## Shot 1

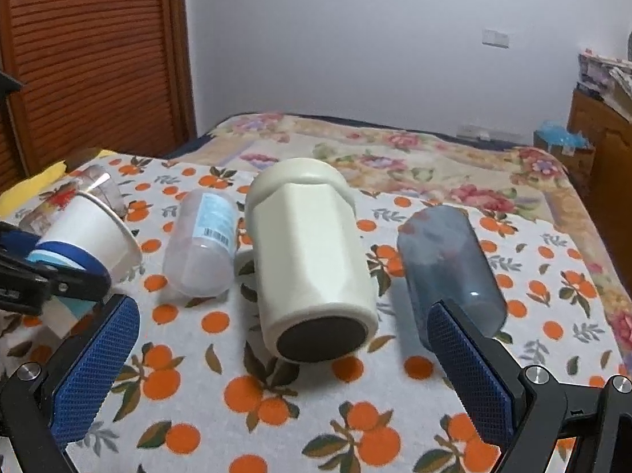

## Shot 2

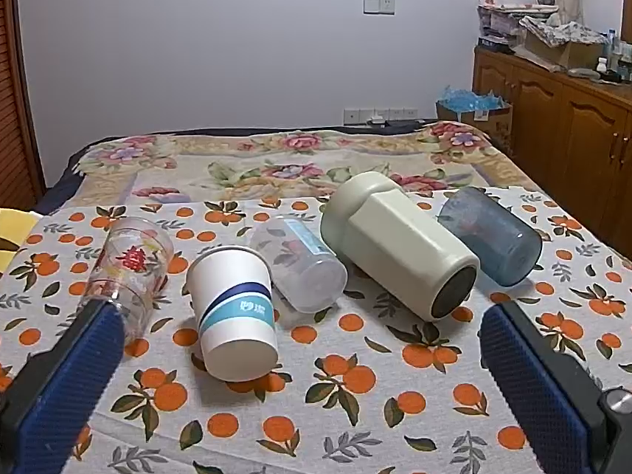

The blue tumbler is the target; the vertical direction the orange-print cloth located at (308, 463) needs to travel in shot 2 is up.
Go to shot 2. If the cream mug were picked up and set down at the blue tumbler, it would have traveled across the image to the right.
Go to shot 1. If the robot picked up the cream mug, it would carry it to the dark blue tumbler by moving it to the right in the frame.
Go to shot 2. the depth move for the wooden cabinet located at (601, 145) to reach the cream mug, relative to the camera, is closer
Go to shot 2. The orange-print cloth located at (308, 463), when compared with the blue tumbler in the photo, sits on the left.
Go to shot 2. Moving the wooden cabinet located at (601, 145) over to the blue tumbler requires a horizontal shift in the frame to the left.
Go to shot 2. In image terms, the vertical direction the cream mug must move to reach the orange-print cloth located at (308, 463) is down.
